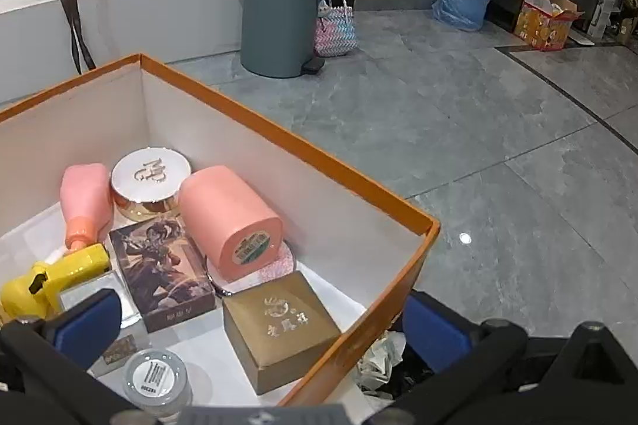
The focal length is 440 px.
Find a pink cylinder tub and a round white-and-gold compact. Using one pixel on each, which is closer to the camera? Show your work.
Pink cylinder tub: pixel (229, 224), depth ≈ 29.0 cm
Round white-and-gold compact: pixel (151, 180), depth ≈ 37.0 cm
Comparison: 29.0 < 37.0
Closer to the camera: pink cylinder tub
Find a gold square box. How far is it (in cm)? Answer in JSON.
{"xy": [280, 337], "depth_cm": 25.3}
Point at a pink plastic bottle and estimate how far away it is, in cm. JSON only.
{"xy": [86, 200], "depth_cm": 33.2}
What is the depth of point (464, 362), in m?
0.075
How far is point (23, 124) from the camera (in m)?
0.312
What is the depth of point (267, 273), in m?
0.325
